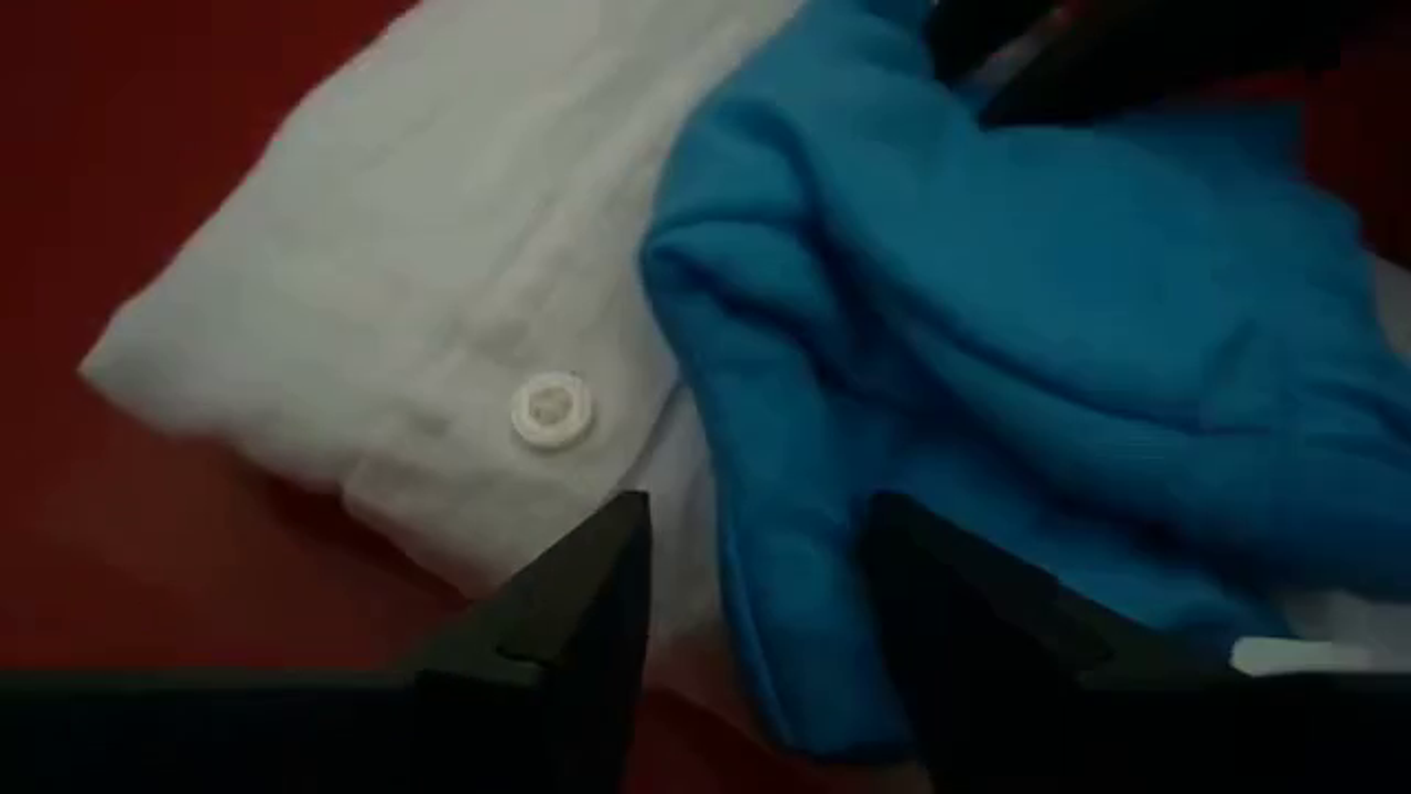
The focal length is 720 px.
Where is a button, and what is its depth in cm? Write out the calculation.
Location: (552, 409)
Edge pixels: (512, 411), (594, 411)
Apparent size = 594 - 512 = 82 px
True size: about 1.3 cm
Depth = focal length * true size / apparent size = 720 * 1.3 / 82 = 11.4 cm
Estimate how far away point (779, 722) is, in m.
0.100
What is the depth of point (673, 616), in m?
0.114
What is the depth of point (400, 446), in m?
0.116
